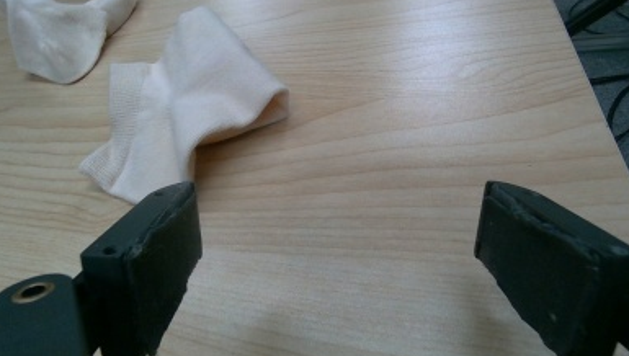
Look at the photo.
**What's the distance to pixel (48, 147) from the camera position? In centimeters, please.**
19.8 cm.

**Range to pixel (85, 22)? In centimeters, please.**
25.5 cm.

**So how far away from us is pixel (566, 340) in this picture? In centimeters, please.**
6.5 cm.

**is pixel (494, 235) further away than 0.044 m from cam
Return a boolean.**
True

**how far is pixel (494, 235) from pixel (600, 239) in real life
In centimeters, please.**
2.3 cm.

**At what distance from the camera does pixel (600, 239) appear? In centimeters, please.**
6.3 cm.

